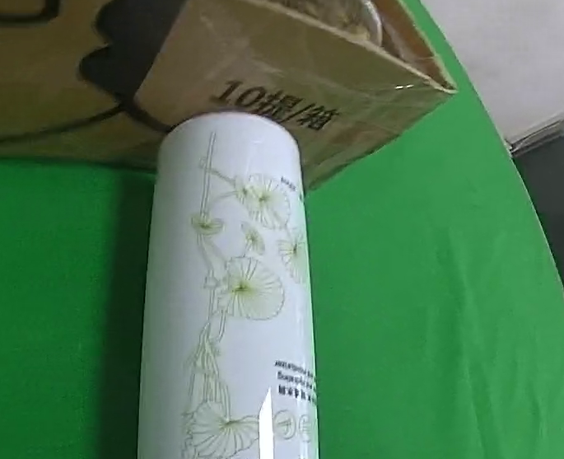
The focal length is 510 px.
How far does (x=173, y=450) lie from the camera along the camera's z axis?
3.44 inches

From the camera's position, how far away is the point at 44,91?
0.094 meters

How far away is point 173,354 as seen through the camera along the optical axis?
97mm

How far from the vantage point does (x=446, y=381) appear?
0.654 feet

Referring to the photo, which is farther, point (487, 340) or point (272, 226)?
point (487, 340)

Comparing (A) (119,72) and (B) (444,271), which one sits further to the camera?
(B) (444,271)

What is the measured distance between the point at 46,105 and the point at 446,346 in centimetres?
18.3

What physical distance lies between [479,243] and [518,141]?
100.01 inches

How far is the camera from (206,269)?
0.104 m

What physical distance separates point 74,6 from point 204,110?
1.81 inches

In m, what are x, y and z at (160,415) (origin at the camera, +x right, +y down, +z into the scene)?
(-0.024, 0.036, 0.092)

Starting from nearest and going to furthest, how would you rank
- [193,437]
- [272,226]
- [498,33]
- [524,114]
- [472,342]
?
[193,437] → [272,226] → [472,342] → [498,33] → [524,114]

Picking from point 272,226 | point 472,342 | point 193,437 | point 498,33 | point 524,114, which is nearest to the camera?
point 193,437

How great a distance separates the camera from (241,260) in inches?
4.15

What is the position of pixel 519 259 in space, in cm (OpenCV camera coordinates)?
(17.2, 1.2, 34.2)

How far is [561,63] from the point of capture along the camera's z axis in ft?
6.039

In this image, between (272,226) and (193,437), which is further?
(272,226)

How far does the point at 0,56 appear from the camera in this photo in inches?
3.16

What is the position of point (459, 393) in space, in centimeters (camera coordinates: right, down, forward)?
(7.9, 6.7, 20.5)

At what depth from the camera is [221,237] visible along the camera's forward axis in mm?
107

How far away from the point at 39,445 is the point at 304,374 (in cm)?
5.7

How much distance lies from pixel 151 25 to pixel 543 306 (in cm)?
35.2

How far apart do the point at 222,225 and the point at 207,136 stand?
0.024 metres
